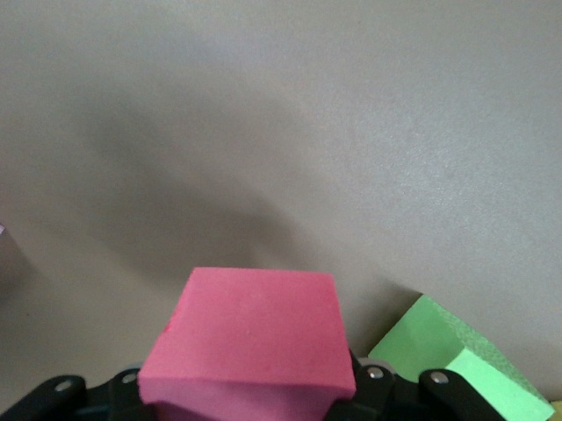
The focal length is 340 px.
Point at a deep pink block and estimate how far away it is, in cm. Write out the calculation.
Pixel: (250, 346)
Edges: (155, 344), (347, 344)
Size in pixels = 347 − 155 = 192 px
Real size ≈ 5.8 cm
Depth = focal length × real size / size in pixels = 340 × 5.8 / 192 = 10.3 cm
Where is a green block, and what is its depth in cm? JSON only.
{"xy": [430, 338], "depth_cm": 19.3}
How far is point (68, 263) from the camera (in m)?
0.233
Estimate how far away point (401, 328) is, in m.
0.221
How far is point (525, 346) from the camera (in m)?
0.230
